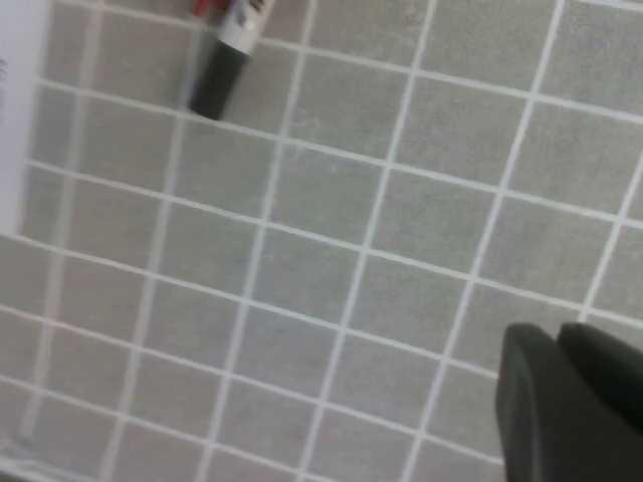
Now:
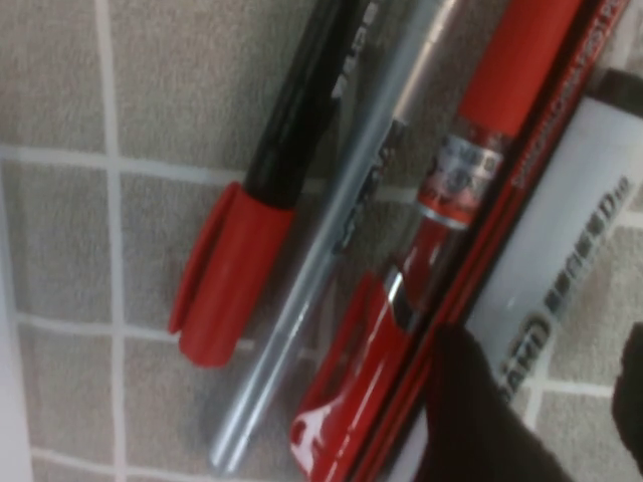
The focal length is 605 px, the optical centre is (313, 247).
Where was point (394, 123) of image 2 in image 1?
out of view
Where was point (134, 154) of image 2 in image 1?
out of view
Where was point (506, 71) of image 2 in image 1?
out of view
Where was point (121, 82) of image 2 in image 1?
out of view
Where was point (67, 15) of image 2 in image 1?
out of view
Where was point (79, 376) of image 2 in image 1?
out of view
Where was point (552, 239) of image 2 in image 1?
out of view
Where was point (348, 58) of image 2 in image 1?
out of view
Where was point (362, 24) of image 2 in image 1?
out of view
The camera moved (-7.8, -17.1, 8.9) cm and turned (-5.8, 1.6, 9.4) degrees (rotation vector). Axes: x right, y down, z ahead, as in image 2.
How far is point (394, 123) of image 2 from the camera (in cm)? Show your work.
In image 1: out of view, so can't triangulate
Estimated depth ~ 11.6 cm
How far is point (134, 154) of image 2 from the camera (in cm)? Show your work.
In image 1: out of view, so can't triangulate
Estimated depth ~ 13.4 cm
